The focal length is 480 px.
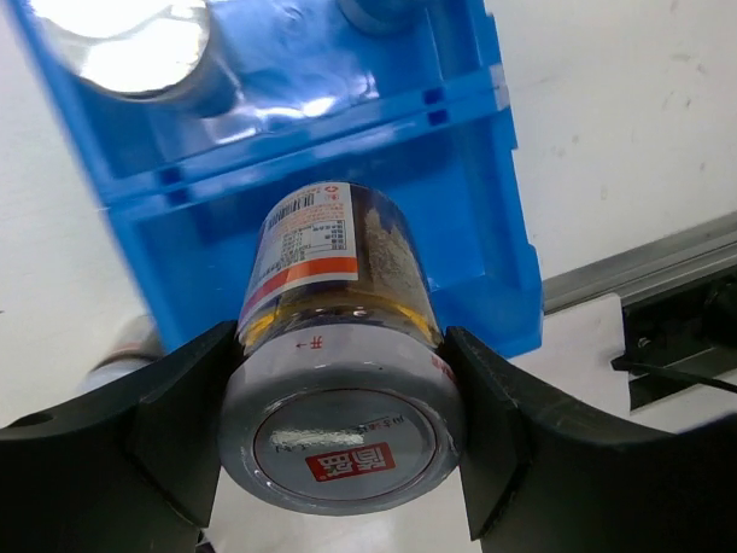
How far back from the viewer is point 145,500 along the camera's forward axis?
8.2 centimetres

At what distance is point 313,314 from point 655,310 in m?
0.415

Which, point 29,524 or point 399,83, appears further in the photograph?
point 399,83

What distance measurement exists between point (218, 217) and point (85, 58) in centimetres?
16.9

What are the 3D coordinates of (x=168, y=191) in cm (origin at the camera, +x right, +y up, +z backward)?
(-9.6, 4.1, -22.6)

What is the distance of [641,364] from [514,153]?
23.1 cm

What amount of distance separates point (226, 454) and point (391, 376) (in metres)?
0.045

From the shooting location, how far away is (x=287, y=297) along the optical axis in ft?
0.401

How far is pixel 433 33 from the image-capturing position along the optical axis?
329mm

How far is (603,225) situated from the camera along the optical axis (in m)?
0.402

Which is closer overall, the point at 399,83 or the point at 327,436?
the point at 327,436

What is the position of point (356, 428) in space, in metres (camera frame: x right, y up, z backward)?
(-0.003, -0.034, -0.107)

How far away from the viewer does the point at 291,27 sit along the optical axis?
31.5 centimetres

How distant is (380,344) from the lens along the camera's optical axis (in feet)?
0.343

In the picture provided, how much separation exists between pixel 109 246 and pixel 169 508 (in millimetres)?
287

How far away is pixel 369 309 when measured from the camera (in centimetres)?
11.5

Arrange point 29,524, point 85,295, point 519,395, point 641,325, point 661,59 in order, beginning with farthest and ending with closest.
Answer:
1. point 641,325
2. point 661,59
3. point 85,295
4. point 519,395
5. point 29,524

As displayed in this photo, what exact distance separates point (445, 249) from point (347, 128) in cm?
16.9

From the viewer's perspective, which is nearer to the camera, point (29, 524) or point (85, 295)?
point (29, 524)

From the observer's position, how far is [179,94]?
0.619 feet

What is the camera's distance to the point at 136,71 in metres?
0.173

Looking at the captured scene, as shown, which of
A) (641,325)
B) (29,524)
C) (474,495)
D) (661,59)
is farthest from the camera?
(641,325)

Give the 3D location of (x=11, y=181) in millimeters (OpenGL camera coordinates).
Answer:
(-238, 63, -308)
